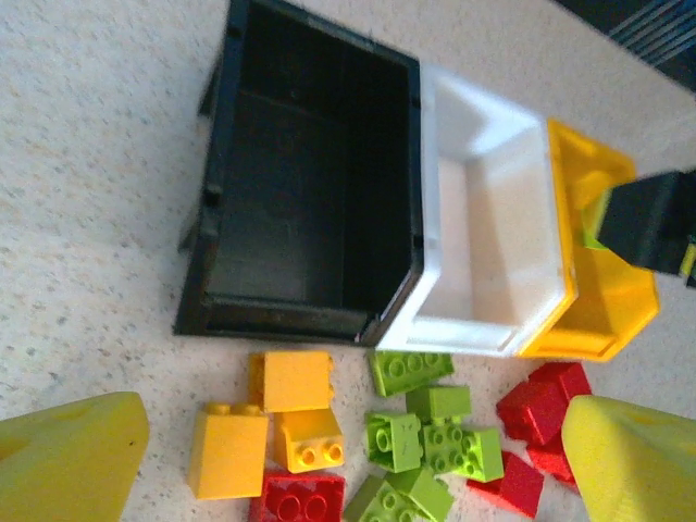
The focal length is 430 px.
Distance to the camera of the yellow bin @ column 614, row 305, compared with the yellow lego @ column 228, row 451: farther.
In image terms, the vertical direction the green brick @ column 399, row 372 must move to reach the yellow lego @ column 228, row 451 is down.
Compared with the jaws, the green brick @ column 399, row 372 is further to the right in the image.
